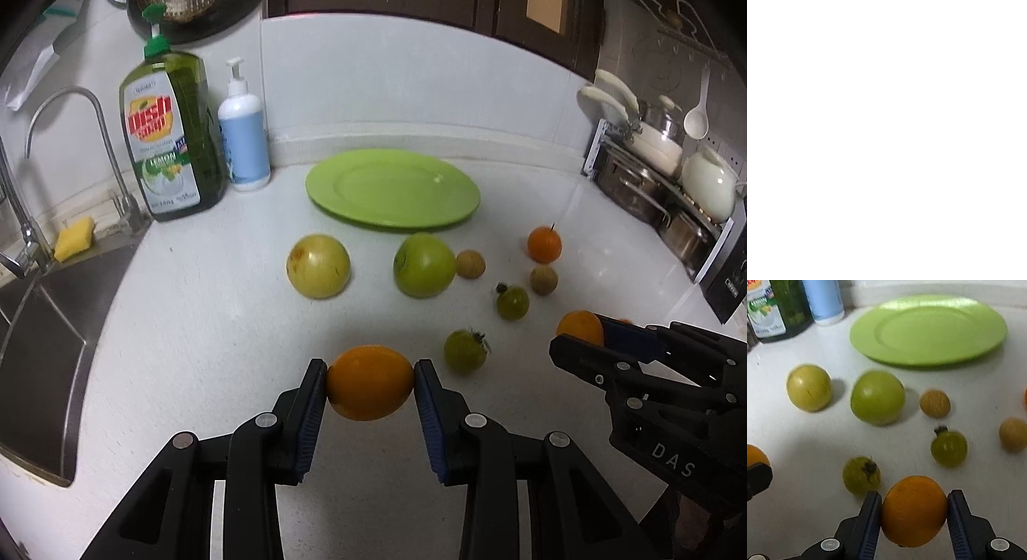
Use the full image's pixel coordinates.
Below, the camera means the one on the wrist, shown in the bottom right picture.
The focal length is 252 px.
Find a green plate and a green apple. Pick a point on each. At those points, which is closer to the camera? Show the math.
Green plate: pixel (929, 331), depth ≈ 34.4 cm
Green apple: pixel (877, 402), depth ≈ 20.7 cm
Comparison: 20.7 < 34.4
Closer: green apple
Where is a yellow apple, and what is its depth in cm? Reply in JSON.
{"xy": [810, 393], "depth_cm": 23.2}
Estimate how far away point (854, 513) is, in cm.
18.0
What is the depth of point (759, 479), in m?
0.134
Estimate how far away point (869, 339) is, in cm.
32.6
